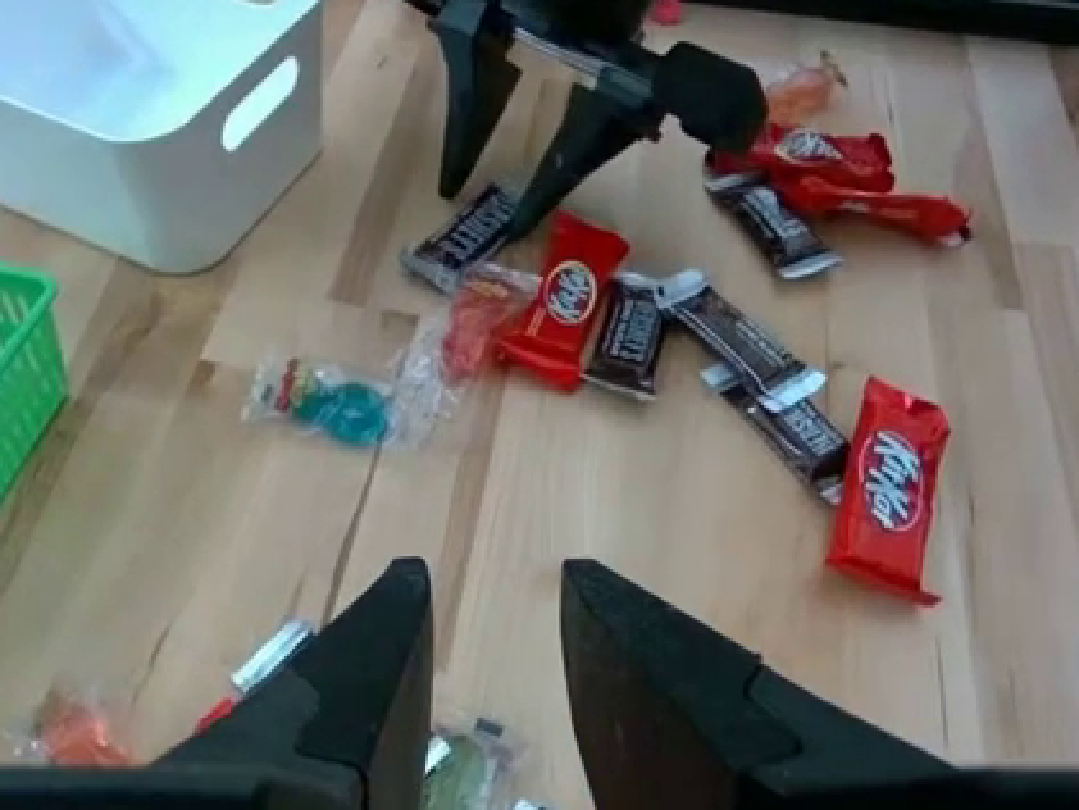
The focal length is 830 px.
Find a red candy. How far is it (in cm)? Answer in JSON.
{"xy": [923, 214], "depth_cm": 38.1}
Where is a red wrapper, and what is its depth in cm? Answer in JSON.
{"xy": [903, 431], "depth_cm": 31.6}
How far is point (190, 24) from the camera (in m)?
0.429
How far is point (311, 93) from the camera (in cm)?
39.1
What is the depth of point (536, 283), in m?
0.373
